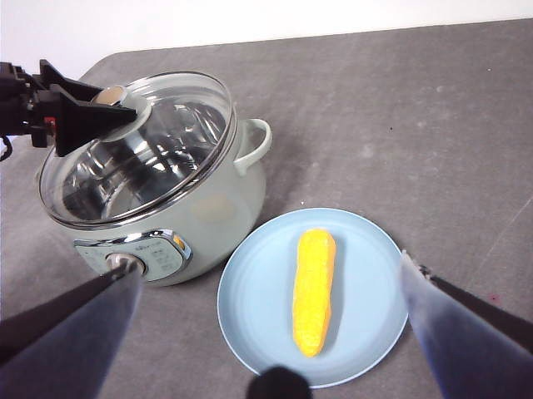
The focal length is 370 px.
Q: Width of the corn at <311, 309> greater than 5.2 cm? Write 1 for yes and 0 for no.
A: 0
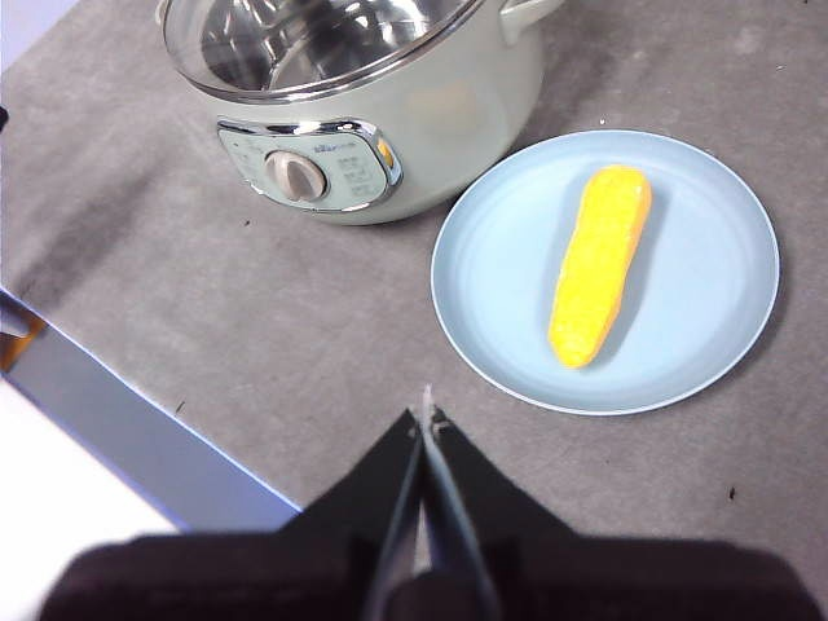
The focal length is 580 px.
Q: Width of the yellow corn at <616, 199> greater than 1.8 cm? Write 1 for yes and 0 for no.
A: 1
